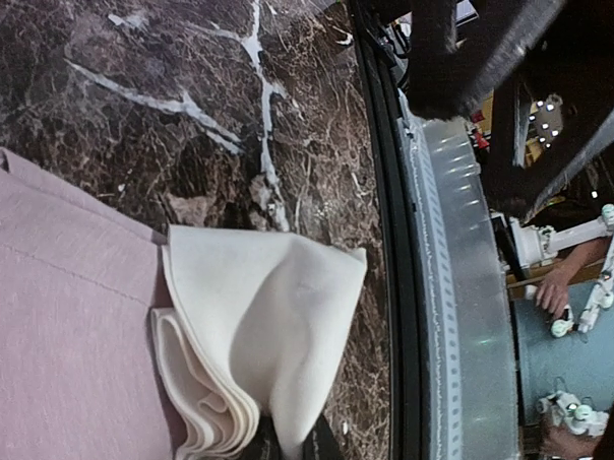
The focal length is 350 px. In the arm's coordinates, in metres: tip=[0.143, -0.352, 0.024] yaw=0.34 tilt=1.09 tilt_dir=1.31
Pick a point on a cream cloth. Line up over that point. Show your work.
Cream cloth: at (249, 342)
Spot straight below the gripper: (259, 426)
Offset right in the image ≈ -0.019 m
Offset up in the image ≈ 0.025 m
Image right, in the arm's axes = (cos(yaw), sin(yaw)) = (cos(0.34), sin(0.34)) = (0.943, 0.333)
Image up, in the arm's axes = (-sin(yaw), cos(yaw)) = (-0.333, 0.943)
Move = offset right × image right + offset up × image up = -0.019 × (0.943, 0.333) + 0.025 × (-0.333, 0.943) = (-0.026, 0.017) m
New position = tip + move = (0.143, -0.352) + (-0.026, 0.017) = (0.117, -0.335) m
Distance to move = √((-0.026)² + 0.017²) = 0.031 m
Lined up before the move (within 0.02 m)? 0.031 ≥ 0.02, so no
